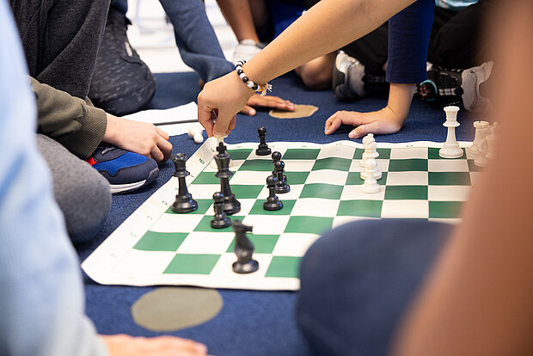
Input: Give me the longest visible dimension of the white chess piece located at (450,138).
A: 13.2 cm
B: 7.0 cm
C: 3.7 cm
Output: B
Input: How much does the vinyl roll-up chess mat measure along its longest side?
A: 169.7 cm
B: 25.6 cm
C: 90.3 cm
D: 48.1 cm
Output: D
Input: How long is the black chess piece located at (225,181) from one end to the other?
A: 13.4 cm
B: 20.5 cm
C: 8.8 cm
Output: C
Input: How far off is the vinyl roll-up chess mat from whoever took this picture?
A: 482.4 cm
B: 167.1 cm
C: 283.9 cm
D: 98.3 cm
Output: D
